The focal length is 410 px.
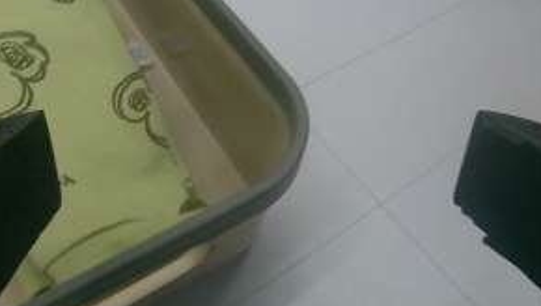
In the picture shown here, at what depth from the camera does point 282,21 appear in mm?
310

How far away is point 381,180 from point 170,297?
0.14 metres

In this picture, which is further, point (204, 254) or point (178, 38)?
point (178, 38)

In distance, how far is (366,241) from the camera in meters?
0.22

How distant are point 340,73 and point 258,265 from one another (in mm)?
148

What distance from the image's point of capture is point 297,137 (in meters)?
0.14

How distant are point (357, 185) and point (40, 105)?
0.18 m

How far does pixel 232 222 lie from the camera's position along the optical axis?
13.3cm

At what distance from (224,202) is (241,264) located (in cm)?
8.8

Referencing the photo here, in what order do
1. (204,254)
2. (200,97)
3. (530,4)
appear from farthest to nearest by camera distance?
(530,4), (200,97), (204,254)

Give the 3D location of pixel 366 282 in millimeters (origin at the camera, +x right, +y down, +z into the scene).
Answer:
(48, 66, 209)

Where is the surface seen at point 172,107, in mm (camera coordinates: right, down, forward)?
(-62, -29, 250)

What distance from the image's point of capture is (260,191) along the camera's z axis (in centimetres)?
13.2

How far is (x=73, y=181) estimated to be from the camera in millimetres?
178

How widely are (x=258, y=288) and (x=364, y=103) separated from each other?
0.14 metres

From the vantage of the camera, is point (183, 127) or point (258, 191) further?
point (183, 127)

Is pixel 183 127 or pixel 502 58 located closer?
pixel 183 127

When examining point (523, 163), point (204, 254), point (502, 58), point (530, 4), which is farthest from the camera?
point (530, 4)

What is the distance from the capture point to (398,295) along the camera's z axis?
207mm

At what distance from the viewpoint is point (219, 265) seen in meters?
0.20

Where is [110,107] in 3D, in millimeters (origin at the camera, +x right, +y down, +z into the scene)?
(-86, -25, 211)

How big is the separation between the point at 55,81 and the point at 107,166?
2.50 inches

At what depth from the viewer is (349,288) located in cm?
20.6
